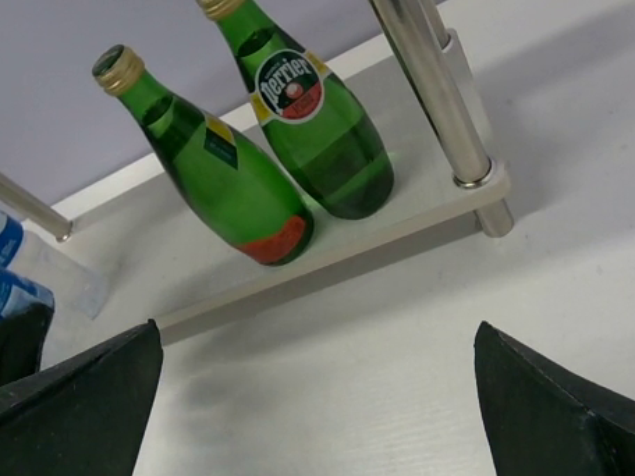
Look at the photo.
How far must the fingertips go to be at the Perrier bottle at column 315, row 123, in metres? 0.219 m
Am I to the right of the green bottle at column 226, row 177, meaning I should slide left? yep
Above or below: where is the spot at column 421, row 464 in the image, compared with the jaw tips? below
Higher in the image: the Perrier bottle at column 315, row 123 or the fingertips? the Perrier bottle at column 315, row 123
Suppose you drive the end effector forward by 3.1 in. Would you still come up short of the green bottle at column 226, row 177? yep
